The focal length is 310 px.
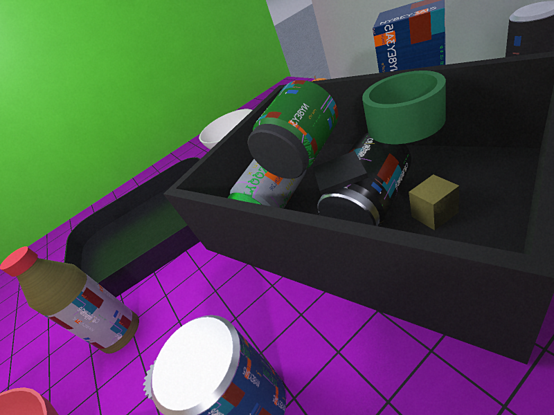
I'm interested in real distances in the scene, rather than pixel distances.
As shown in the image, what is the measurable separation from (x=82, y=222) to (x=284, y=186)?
1.516 feet

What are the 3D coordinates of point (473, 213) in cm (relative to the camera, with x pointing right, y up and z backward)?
(22.9, -0.7, -36.0)

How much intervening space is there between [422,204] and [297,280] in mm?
171

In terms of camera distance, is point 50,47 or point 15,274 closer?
point 15,274

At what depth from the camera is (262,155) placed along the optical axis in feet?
1.293

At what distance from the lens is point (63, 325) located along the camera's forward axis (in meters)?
0.358

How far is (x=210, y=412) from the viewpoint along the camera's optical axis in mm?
206

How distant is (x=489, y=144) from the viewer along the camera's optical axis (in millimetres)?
426

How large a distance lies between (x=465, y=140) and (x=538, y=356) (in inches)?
11.64

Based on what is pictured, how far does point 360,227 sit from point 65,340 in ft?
1.529

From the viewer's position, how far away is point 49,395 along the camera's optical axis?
391 mm

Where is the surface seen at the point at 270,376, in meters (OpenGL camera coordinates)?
(-0.006, -0.146, -0.266)

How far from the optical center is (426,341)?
28.3 cm

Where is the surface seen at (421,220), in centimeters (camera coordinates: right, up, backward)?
(17.5, -1.6, -37.4)

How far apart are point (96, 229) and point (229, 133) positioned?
1.276ft

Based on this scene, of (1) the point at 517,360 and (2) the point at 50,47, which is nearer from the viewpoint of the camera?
(1) the point at 517,360

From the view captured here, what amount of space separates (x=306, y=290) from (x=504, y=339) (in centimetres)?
19.2

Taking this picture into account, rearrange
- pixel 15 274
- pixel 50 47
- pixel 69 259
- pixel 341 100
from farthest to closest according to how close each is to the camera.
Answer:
pixel 50 47 > pixel 69 259 > pixel 341 100 > pixel 15 274

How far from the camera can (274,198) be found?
41.7cm

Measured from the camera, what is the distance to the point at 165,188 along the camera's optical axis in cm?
68.8

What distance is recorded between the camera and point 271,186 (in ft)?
1.368

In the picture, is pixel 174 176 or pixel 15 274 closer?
pixel 15 274

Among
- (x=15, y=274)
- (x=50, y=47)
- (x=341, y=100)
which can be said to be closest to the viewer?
(x=15, y=274)
